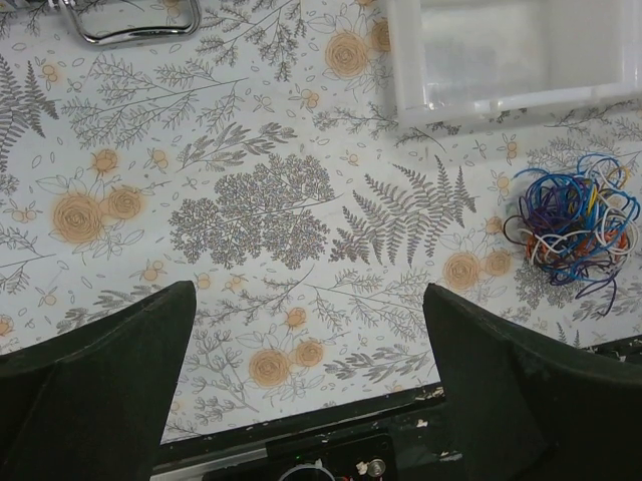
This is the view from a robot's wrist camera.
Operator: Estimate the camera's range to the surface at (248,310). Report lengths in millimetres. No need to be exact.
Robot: 373
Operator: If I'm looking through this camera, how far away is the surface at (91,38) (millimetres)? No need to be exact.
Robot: 318
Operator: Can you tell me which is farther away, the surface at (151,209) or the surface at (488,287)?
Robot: surface at (488,287)
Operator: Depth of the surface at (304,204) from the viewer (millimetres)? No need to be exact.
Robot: 368
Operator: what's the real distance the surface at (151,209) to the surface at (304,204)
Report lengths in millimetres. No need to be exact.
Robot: 137
